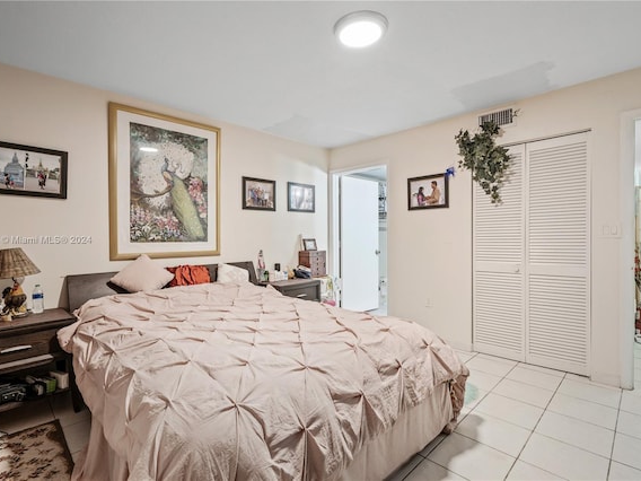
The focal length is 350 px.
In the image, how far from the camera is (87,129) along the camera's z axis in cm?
298

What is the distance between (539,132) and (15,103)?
14.7 feet

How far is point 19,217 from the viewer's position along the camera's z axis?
8.68 ft

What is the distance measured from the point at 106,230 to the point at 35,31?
1543 millimetres

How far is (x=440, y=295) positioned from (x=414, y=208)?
1071mm

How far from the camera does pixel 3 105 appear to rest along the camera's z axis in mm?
2581

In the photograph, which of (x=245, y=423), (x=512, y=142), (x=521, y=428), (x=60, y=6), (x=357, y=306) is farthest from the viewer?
(x=357, y=306)

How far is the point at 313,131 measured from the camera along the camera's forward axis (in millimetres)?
4359

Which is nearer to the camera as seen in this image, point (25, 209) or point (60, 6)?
point (60, 6)

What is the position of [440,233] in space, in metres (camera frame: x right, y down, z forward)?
(1.38, -0.08, 4.13)

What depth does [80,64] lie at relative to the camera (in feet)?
8.63

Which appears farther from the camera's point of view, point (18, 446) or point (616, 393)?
point (616, 393)

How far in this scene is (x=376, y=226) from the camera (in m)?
5.97

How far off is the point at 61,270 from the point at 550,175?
14.5 feet

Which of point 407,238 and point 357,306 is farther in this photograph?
point 357,306

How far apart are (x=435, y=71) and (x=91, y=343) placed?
312 cm

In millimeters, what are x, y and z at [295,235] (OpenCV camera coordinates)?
(-345, -68, 4737)

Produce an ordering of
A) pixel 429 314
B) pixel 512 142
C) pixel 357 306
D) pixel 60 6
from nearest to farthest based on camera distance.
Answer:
pixel 60 6 → pixel 512 142 → pixel 429 314 → pixel 357 306

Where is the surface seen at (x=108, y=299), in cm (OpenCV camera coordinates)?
(-161, 45, 264)

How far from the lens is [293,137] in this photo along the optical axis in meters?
4.59

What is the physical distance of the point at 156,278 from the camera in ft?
10.2

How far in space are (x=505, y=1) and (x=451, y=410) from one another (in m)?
2.50

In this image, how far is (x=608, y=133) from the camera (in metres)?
3.06
